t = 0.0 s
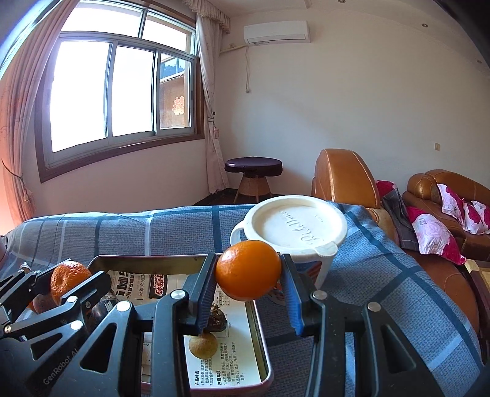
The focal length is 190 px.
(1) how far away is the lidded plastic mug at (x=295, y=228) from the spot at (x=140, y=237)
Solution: Around 0.22 metres
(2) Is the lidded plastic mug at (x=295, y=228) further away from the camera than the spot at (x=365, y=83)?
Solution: No
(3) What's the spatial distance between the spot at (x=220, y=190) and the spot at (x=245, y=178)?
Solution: Around 0.61 metres
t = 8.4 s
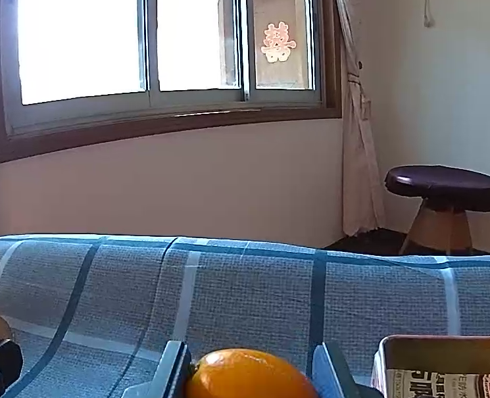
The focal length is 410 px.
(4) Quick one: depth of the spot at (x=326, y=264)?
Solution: Around 0.31 metres
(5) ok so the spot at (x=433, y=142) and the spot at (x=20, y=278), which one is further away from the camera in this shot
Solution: The spot at (x=433, y=142)
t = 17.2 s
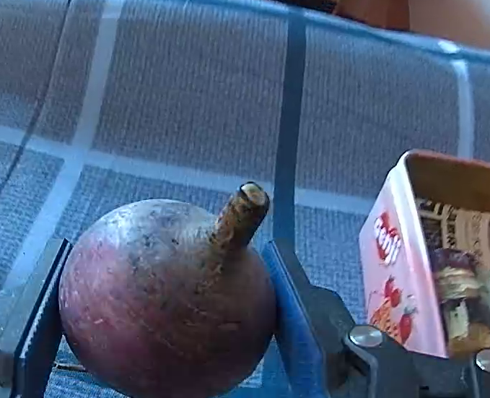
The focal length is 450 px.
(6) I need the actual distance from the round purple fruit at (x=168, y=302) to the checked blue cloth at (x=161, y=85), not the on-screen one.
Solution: Around 0.17 metres
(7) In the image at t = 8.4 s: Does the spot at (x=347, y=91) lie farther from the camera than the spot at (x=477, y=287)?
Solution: Yes
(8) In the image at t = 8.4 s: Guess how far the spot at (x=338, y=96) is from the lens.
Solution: Around 2.24 metres
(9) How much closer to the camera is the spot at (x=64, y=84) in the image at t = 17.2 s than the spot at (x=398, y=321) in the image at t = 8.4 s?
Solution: 0.05 metres
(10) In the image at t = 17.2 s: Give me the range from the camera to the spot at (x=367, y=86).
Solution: Around 0.23 metres
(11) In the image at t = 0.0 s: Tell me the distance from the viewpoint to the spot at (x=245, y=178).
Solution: Around 1.94 metres
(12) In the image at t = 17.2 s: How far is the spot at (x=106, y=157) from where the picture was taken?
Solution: Around 0.21 metres
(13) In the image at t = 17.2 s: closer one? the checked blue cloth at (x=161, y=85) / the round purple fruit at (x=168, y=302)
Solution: The round purple fruit
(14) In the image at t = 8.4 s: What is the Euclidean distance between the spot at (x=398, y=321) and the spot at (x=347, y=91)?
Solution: Around 2.15 metres
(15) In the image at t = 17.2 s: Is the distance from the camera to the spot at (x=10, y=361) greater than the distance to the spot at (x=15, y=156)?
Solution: No
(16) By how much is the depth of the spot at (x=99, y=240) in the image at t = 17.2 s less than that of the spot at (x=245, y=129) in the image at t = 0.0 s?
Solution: 2.14 metres
